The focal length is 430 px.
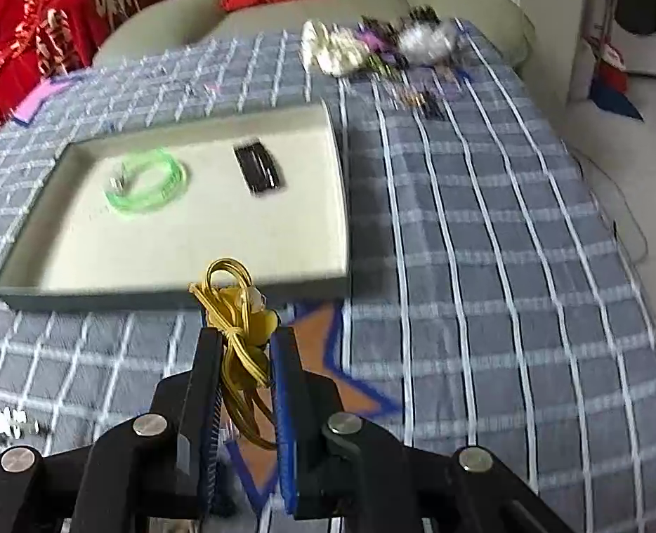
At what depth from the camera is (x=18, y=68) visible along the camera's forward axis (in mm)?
949

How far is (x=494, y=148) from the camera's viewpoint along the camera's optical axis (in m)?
0.39

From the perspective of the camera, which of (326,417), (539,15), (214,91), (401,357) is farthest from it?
(539,15)

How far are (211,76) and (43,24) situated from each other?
2.463 feet

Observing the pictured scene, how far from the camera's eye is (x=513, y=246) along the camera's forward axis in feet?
1.05

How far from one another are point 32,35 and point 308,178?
1.20m

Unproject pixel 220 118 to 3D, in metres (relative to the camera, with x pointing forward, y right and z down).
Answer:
(0.404, -0.105, -0.148)

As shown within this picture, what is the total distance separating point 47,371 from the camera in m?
0.27

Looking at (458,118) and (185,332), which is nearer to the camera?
(185,332)

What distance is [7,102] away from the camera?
0.98 meters

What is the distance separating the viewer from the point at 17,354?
0.28 m

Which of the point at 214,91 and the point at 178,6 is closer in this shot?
the point at 214,91

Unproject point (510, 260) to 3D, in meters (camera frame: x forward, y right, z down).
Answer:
(0.311, 0.141, -0.002)

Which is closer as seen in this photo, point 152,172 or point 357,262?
point 357,262

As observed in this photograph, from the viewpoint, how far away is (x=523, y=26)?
70.2 centimetres

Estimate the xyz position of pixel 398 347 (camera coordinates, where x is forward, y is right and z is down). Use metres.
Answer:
(0.275, 0.047, 0.053)

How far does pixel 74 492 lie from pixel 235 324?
7.1cm

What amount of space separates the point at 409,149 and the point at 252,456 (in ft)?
0.96

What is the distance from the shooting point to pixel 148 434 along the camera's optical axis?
69mm

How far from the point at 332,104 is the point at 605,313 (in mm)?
342

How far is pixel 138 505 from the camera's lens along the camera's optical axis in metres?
0.05

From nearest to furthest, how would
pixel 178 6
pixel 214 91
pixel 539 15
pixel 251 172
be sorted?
1. pixel 251 172
2. pixel 214 91
3. pixel 178 6
4. pixel 539 15

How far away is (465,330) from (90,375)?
0.26 metres
